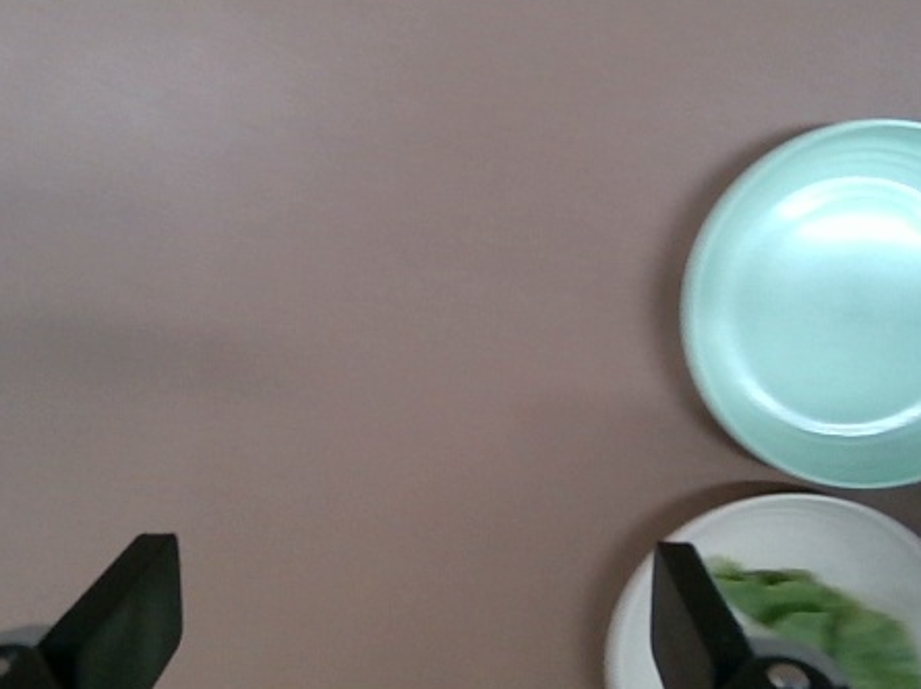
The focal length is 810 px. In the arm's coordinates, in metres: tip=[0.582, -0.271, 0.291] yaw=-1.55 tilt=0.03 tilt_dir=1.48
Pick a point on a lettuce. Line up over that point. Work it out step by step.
Lettuce: pixel (826, 625)
Where the gripper would land: (465, 343)
Error right in the picture ~ 0.205 m
Error up in the picture ~ -0.164 m
Picture right, in the arm's axes = (cos(yaw), sin(yaw)) = (cos(-1.55), sin(-1.55)) = (0.021, -1.000)
Picture up, in the arm's axes = (-sin(yaw), cos(yaw)) = (1.000, 0.021)
Move = error right * picture right + error up * picture up = 0.205 * (0.021, -1.000) + (-0.164) * (1.000, 0.021) = (-0.160, -0.208) m
New position = tip + move = (0.582, -0.271) + (-0.160, -0.208) = (0.422, -0.479) m
Length of the move = sqrt((-0.160)**2 + (-0.208)**2) = 0.262 m
Lined up before the move (within 0.02 m)? 0.262 >= 0.02, so no
